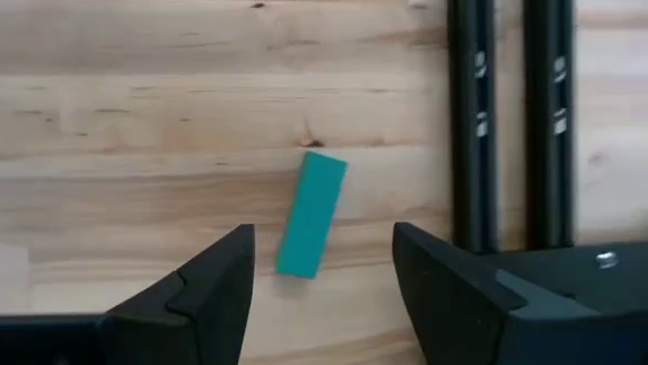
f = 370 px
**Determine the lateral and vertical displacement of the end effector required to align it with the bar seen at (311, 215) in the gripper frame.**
The gripper should go 0.001 metres to the left and 0.042 metres down.

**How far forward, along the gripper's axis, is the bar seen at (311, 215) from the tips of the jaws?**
Roughly 0.098 metres ahead of the tips.

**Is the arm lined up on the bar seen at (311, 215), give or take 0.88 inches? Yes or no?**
no

